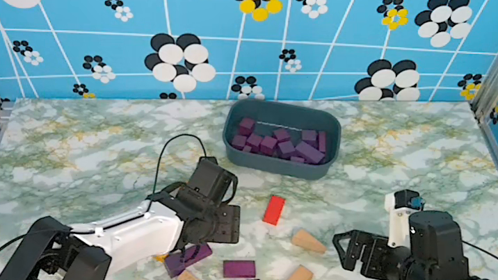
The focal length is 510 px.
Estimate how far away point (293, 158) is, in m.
1.095
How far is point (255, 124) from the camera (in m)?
1.172
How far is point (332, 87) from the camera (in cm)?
124.2
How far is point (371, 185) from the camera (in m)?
1.086
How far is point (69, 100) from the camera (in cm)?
124.5
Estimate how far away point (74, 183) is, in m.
1.096
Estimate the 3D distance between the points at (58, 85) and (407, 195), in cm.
83.6
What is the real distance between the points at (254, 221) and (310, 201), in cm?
12.7
